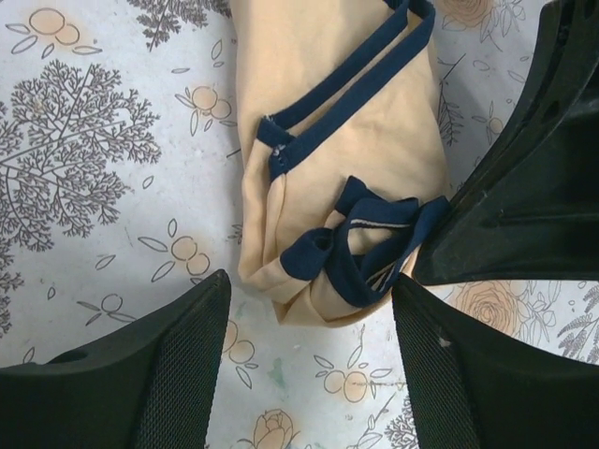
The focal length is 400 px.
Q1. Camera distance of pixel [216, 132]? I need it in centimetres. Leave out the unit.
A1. 16.4

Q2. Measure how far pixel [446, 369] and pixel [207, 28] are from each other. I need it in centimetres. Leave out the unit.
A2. 15.5

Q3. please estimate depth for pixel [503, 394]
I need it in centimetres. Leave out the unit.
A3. 6.2

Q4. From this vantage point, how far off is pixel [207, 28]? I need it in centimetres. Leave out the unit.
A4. 16.7

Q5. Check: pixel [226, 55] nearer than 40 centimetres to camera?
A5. Yes.

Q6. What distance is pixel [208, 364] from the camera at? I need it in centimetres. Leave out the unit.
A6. 12.1

